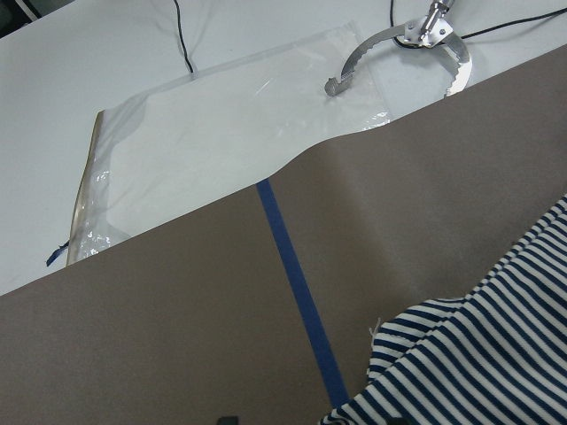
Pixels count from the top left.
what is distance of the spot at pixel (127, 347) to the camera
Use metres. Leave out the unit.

0.268

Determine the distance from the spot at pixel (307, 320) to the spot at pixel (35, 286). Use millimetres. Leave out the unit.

218

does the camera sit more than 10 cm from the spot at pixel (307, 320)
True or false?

True.

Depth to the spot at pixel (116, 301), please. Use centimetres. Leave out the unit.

28.7

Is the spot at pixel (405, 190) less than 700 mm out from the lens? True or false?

True.

